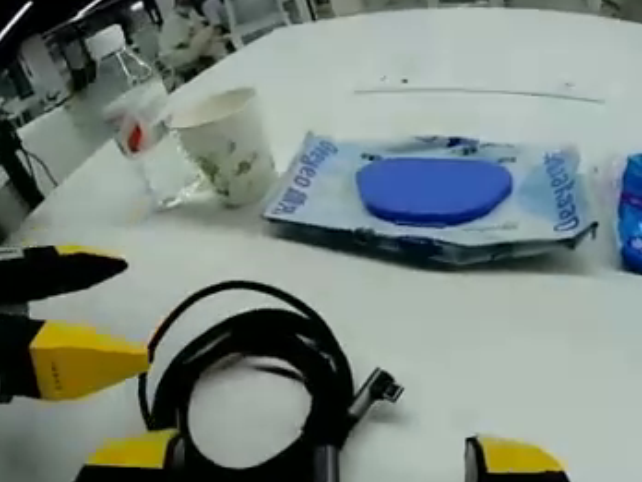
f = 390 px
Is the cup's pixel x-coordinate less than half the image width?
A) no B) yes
B) yes
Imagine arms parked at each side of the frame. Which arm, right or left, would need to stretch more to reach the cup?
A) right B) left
A) right
